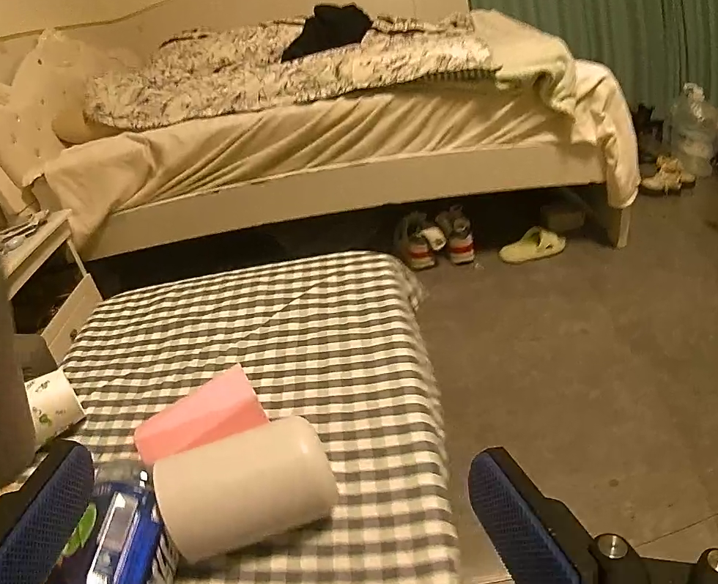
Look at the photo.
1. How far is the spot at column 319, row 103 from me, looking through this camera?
116.1 cm
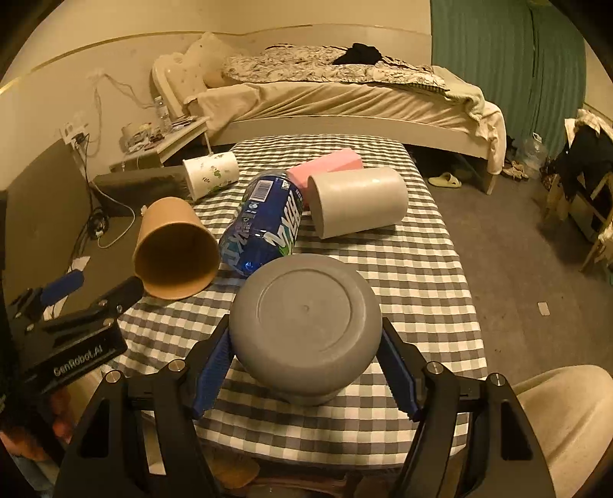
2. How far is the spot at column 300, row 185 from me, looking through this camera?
25.6 cm
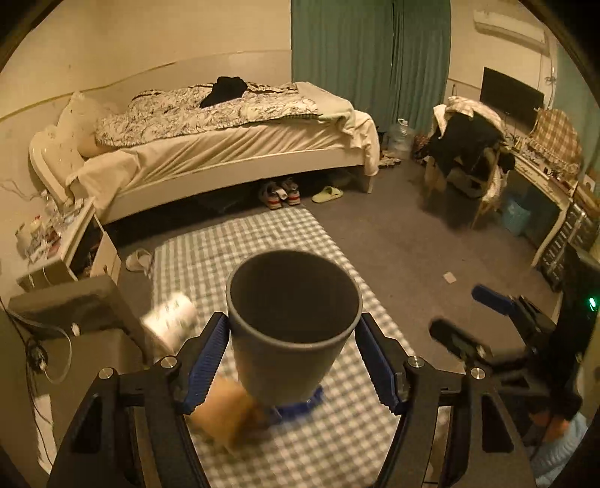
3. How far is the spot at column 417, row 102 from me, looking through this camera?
225.8 cm
